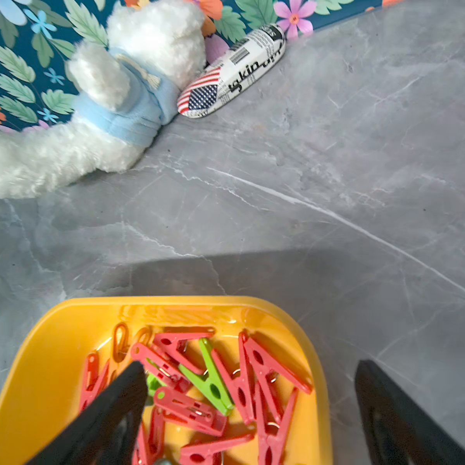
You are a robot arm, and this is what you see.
> Along the gripper's forward direction, how far do the fingertips have left to the flag-patterned case at x=230, y=72?
A: 30.0cm
B: 57.9cm
A: 30.0cm
> is the gripper right of the clothespins at x=214, y=386
A: Yes
B: No
A: Yes
> In the wrist-mounted camera's picture, how far above or below the tool's aim does the flag-patterned case at x=230, y=72 appear?
A: down by 10.3cm
B: up by 10.3cm
B: up by 10.3cm
> To get my fingers lined up with the flag-patterned case at x=230, y=72, which way and how far do I move sideways?
Left by 1.9cm
> Give the depth of the clothespins at x=214, y=386 relative to the camera.
A: 9.4cm
B: 20.3cm
C: 6.4cm
D: 13.8cm
B: 20.3cm
> Looking through the wrist camera, do I go up or down to face the clothespins at x=214, y=386 head-on?
A: down
B: up
A: down
